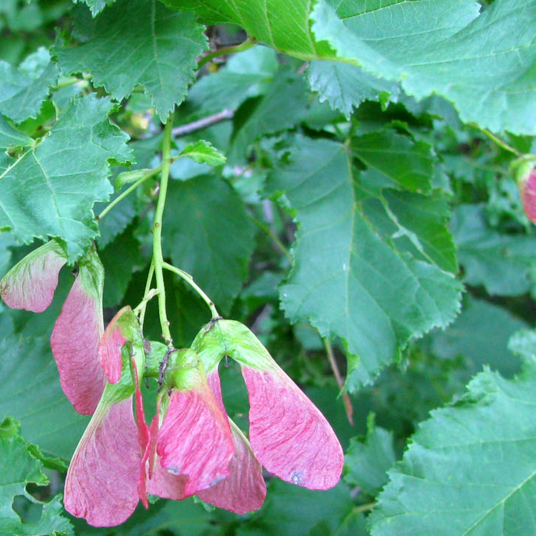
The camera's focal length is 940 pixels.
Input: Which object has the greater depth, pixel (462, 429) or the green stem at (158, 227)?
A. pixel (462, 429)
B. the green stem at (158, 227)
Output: A.
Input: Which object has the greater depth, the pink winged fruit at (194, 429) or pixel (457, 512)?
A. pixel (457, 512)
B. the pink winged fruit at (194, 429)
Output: A.
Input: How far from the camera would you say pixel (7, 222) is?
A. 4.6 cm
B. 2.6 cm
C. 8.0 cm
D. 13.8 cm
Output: D.
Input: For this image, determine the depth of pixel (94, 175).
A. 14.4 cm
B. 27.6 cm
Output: A.
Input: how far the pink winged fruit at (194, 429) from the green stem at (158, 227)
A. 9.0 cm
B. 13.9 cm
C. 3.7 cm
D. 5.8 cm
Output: C.
